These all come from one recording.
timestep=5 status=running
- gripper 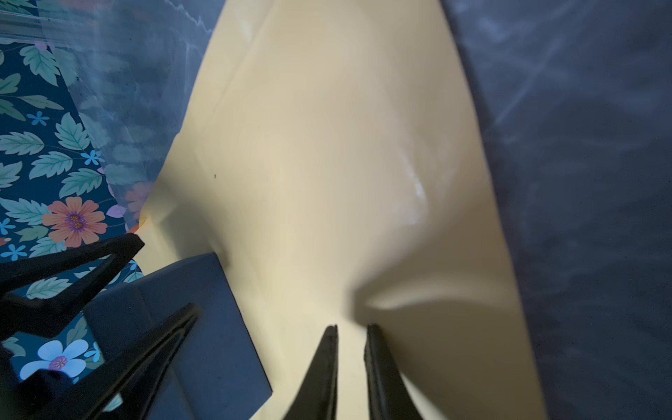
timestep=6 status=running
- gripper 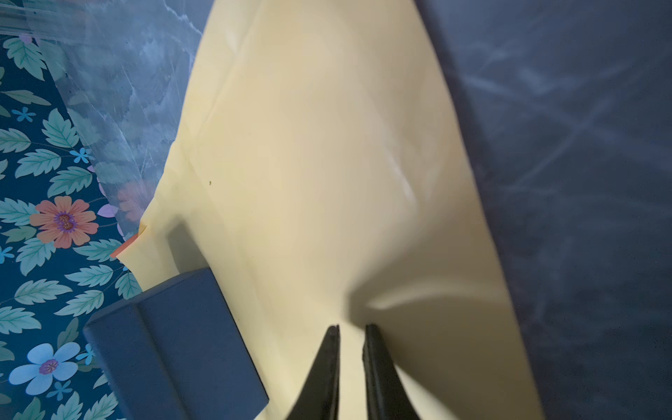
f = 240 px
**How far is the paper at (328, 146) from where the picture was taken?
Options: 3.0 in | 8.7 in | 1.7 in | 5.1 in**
3.0 in

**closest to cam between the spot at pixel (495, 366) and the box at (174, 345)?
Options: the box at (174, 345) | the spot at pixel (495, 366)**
the spot at pixel (495, 366)

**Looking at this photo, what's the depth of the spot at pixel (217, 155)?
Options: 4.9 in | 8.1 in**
4.9 in

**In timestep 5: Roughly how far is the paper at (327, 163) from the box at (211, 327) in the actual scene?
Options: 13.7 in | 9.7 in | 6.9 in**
6.9 in

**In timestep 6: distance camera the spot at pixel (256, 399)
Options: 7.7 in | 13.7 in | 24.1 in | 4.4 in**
7.7 in

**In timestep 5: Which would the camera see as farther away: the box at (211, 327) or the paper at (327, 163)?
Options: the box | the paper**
the box

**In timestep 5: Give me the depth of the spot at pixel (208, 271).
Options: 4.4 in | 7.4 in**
7.4 in

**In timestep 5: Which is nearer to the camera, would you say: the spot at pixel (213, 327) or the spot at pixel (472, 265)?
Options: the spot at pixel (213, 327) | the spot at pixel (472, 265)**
the spot at pixel (472, 265)

